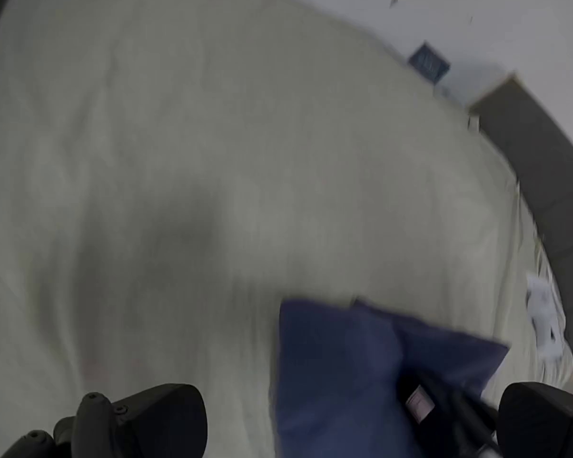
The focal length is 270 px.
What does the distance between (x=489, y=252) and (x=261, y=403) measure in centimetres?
44.8

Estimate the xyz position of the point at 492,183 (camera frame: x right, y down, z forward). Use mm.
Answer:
(523, -134, 554)

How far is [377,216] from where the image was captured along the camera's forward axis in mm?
275

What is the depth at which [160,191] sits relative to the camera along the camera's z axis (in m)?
0.18

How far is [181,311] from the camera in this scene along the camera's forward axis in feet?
0.49

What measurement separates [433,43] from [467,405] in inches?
47.67

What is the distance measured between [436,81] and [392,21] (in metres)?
0.35

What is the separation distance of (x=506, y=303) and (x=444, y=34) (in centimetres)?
105.2

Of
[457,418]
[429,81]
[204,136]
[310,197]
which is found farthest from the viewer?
[429,81]

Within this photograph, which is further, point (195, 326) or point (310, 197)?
point (310, 197)

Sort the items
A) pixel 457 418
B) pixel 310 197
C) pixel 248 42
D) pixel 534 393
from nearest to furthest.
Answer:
pixel 534 393, pixel 457 418, pixel 310 197, pixel 248 42

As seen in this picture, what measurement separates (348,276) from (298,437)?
0.436ft

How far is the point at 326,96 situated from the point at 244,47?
13.2 cm

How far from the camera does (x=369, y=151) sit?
0.33 m

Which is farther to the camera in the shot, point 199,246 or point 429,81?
point 429,81

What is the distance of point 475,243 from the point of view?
0.36 m

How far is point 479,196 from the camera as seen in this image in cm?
46.4

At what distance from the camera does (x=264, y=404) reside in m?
0.14

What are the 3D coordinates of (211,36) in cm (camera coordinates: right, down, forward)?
(-11.1, -24.6, 29.1)

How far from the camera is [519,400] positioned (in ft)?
0.16

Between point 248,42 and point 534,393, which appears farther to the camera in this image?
point 248,42

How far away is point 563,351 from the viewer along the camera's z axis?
0.36 m

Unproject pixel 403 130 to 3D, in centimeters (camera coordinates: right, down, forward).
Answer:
(19.1, -17.4, 41.2)
